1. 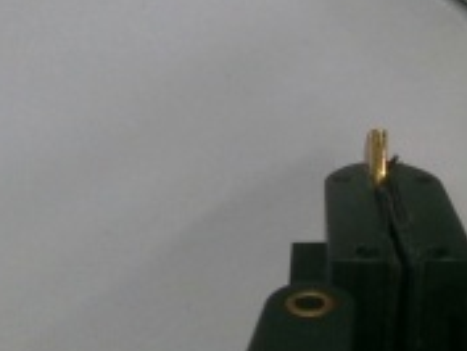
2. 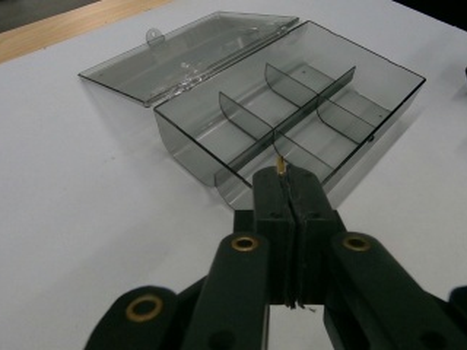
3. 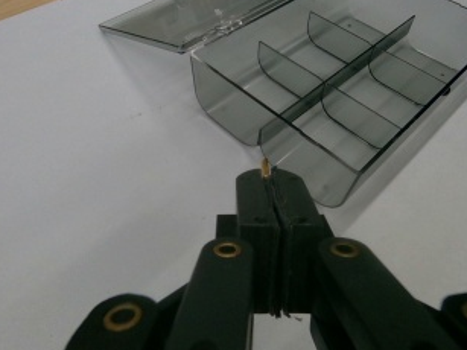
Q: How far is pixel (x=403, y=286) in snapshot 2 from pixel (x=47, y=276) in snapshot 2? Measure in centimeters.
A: 20.5 centimeters
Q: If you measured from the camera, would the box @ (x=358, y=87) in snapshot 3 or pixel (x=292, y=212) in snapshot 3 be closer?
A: Pixel (x=292, y=212) in snapshot 3
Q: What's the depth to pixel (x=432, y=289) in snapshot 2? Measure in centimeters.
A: 19.3 centimeters
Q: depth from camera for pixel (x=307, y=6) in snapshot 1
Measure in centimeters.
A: 17.4 centimeters
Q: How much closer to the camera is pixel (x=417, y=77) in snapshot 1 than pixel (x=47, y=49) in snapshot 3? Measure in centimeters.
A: 11.3 centimeters
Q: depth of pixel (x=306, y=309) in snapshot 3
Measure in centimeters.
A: 7.9 centimeters
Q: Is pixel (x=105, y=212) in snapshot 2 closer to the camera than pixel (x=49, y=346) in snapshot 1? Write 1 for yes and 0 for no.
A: 0
